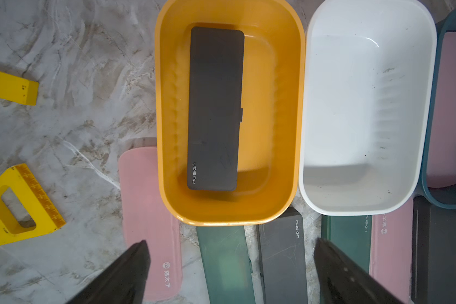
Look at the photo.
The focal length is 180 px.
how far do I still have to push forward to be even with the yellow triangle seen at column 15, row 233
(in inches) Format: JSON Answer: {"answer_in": 4.3}
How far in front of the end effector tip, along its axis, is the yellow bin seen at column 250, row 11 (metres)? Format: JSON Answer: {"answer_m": 0.197}
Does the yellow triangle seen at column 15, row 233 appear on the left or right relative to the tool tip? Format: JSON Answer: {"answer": "left"}
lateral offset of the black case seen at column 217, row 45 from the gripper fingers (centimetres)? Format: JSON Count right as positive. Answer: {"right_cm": -1.8}
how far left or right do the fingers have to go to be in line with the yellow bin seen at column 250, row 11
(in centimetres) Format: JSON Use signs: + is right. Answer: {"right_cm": 2.1}
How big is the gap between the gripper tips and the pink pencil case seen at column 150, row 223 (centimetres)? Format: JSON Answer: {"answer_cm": 21.1}
